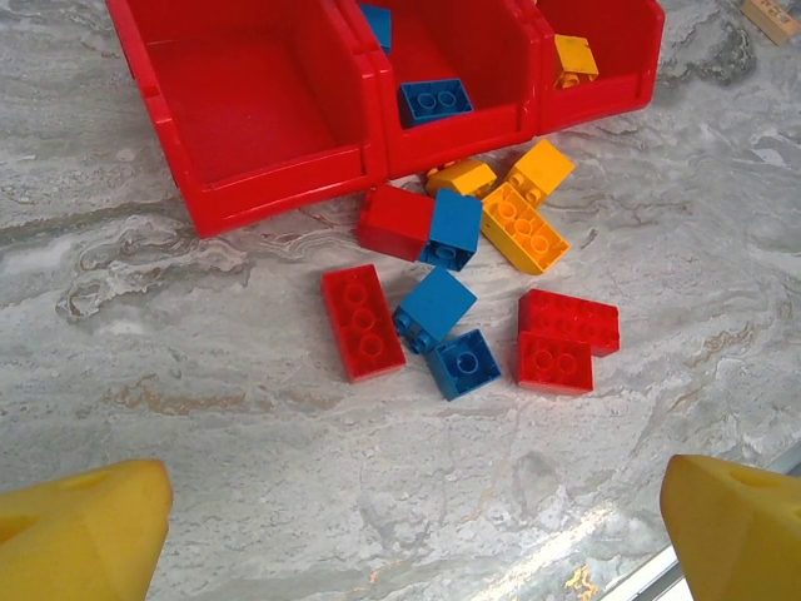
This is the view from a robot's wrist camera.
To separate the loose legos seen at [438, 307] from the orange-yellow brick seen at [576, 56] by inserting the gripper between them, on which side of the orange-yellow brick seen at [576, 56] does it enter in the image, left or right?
left
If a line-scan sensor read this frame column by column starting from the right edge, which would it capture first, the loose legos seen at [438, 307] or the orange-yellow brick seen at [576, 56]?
the orange-yellow brick
